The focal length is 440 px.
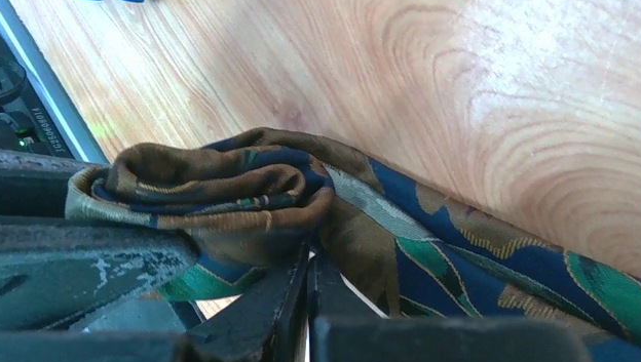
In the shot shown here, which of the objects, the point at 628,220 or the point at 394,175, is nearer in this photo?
the point at 628,220

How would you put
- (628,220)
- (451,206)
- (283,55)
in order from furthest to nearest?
(283,55)
(451,206)
(628,220)

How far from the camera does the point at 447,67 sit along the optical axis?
0.11m

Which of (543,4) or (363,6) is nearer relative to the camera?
(543,4)

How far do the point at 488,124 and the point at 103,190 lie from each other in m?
0.09

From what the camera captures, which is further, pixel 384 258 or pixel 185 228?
pixel 384 258

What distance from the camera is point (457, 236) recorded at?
0.368 ft

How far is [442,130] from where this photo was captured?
0.12 metres

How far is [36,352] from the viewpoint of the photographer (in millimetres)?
32

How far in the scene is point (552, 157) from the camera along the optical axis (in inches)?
3.94

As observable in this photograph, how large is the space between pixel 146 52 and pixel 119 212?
0.379ft

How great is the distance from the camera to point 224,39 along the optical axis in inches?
6.23

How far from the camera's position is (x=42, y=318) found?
3.96 inches

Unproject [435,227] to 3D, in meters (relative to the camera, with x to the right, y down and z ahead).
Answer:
(0.030, 0.012, 0.116)

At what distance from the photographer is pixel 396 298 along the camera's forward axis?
0.399 ft

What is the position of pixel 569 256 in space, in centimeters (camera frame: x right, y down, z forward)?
(5.7, 1.7, 9.8)

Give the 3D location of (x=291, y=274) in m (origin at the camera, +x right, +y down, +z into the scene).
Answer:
(-0.007, 0.024, 0.113)

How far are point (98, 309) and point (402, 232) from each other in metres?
0.08

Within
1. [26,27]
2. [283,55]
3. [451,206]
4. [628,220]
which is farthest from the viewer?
[26,27]

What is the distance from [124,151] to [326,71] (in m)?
0.06

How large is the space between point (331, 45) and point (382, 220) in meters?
0.05

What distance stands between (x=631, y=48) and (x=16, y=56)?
12.41 inches

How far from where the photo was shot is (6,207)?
9.8 centimetres
